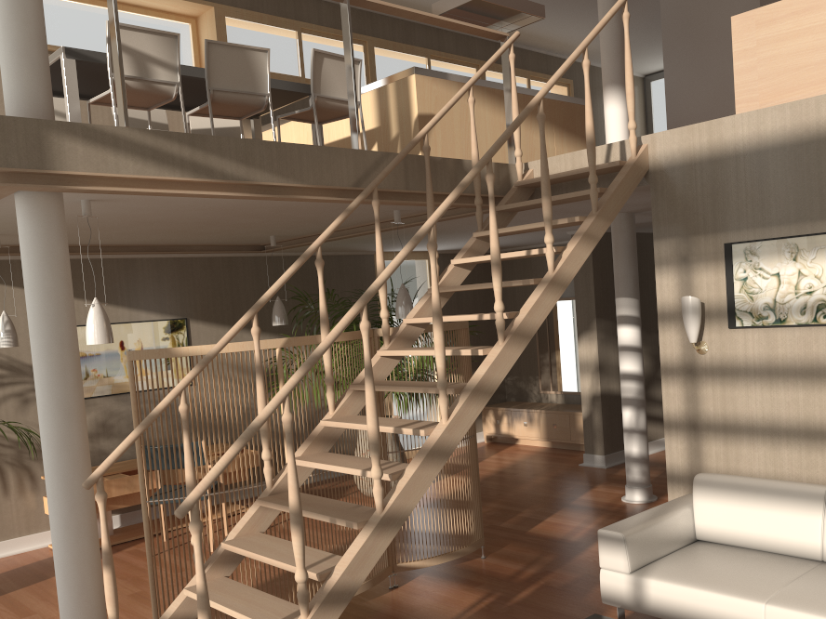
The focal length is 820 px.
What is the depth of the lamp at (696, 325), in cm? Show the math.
Opposite edges: (690, 295), (697, 353)
True size ≈ 34.1 cm
Apparent size = √((697 − 690)² + (353 − 295)²) = 58 px
Distance = focal length × true size / apparent size = 820 × 34.1 / 58 = 482.1 cm
